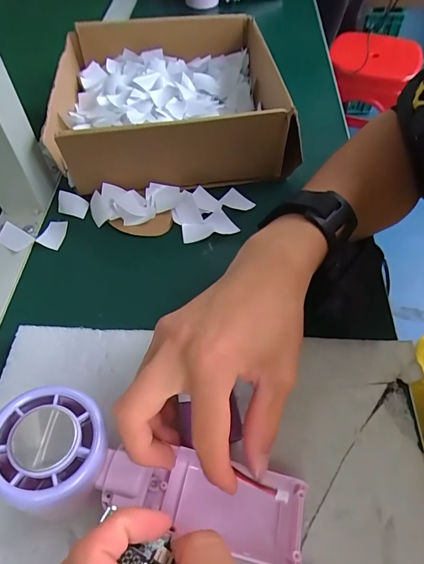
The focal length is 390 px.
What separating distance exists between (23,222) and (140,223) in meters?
0.108

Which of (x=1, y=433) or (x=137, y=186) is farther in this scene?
(x=137, y=186)

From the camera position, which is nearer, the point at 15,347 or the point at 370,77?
the point at 15,347

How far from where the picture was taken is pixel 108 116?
0.381 meters

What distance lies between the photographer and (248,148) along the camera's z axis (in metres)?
0.352

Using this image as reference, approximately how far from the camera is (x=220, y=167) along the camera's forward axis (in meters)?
0.369

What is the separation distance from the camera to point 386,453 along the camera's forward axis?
0.773ft

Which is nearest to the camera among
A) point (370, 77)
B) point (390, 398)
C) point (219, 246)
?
point (390, 398)

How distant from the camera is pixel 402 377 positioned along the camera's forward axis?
10.57 inches

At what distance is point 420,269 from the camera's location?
3.888 ft

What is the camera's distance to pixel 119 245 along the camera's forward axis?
34.9cm

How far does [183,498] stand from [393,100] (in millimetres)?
1332

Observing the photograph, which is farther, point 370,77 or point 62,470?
point 370,77

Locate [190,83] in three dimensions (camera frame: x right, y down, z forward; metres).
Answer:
(-0.023, -0.220, 0.432)

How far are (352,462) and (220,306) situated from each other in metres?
0.126

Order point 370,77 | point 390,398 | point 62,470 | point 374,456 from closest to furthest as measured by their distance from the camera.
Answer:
point 62,470 < point 374,456 < point 390,398 < point 370,77

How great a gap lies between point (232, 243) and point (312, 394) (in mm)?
145

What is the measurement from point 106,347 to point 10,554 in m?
0.125

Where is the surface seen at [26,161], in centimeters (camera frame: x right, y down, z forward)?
(-15.7, -10.2, 33.0)

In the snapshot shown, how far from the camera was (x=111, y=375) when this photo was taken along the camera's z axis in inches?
10.44

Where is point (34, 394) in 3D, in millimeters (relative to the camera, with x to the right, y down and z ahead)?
(-91, 58, 202)

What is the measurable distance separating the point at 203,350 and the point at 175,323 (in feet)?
0.110

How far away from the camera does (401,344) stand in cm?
28.1
